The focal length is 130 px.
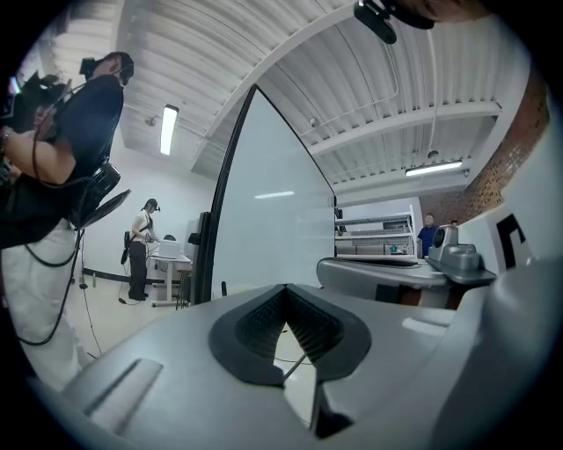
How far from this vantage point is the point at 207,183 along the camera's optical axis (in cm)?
316.1

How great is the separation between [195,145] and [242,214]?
2889 millimetres

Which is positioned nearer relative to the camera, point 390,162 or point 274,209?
point 274,209

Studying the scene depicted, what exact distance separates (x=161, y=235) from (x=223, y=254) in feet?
10.227

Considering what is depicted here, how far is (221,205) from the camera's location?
0.293 metres

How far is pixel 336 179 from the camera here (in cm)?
327.6

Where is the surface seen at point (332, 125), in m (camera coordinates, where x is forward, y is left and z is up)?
(1.714, -0.790, 1.527)

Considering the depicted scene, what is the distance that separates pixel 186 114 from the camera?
4.780ft

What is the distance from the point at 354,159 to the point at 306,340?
10.165ft

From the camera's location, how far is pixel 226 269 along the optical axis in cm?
29.3

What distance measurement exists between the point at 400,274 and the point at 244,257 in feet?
1.104

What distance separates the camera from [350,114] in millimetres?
1464

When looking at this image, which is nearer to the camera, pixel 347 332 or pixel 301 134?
pixel 347 332

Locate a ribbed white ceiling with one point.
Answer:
(264,54)

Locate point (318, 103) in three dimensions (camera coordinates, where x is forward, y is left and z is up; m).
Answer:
(1.381, -0.479, 1.607)

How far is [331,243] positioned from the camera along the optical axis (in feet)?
3.785

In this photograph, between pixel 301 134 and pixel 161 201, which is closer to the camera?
pixel 301 134

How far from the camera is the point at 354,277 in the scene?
83mm
